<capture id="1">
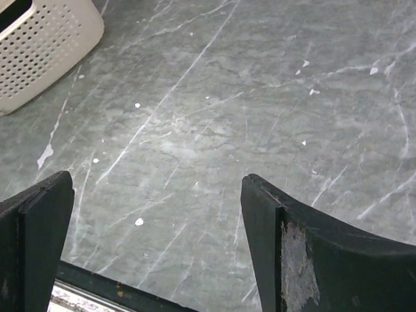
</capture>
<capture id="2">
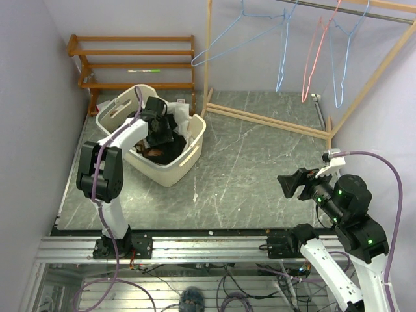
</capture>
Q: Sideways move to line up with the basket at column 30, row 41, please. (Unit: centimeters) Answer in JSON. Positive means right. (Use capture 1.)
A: {"right_cm": -17.9}
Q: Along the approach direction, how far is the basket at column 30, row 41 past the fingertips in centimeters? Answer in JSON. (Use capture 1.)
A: {"estimate_cm": 30.0}
